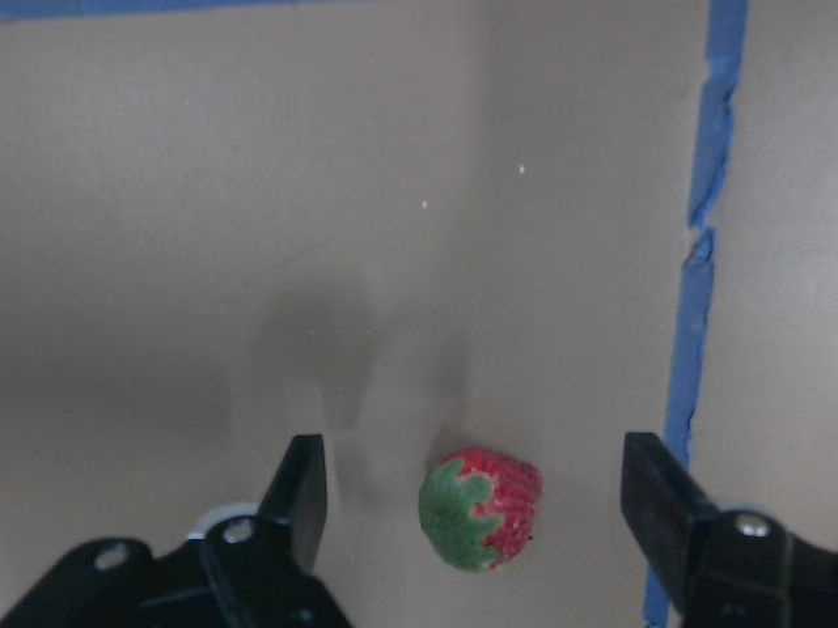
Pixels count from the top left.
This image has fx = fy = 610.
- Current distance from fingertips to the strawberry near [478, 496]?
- approx. 1.0 centimeters
